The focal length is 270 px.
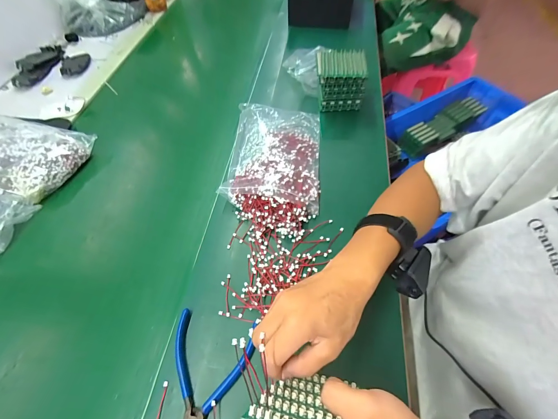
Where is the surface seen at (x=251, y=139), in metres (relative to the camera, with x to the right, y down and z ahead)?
(-0.055, -0.141, 0.539)

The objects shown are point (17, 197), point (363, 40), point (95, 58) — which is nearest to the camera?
point (17, 197)

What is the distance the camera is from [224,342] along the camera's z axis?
0.339m

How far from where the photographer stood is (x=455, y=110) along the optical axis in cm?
103.3

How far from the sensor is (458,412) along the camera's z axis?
0.342m

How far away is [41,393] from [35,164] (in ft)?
1.221

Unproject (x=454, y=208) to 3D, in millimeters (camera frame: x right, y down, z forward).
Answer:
(216, -1, 329)

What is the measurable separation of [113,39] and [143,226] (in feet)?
2.443

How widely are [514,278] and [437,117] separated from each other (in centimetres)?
94.7

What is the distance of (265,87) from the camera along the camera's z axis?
2.118 ft

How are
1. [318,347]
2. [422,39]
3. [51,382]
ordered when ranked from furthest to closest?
1. [422,39]
2. [51,382]
3. [318,347]

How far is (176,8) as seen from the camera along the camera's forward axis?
100.0 centimetres

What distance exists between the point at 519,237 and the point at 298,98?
496 mm

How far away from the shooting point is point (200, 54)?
148.6cm

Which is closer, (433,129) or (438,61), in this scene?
(433,129)

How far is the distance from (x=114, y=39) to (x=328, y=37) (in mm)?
676

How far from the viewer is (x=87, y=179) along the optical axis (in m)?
0.541

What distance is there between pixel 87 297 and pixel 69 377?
0.347ft

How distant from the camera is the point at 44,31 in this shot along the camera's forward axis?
2.709 feet

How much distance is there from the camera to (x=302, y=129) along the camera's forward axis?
1.785 ft

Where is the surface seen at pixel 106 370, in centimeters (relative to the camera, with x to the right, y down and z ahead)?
(-22.4, 21.0, 34.7)

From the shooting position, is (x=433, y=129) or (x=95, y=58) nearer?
(x=95, y=58)

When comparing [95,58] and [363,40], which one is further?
[363,40]
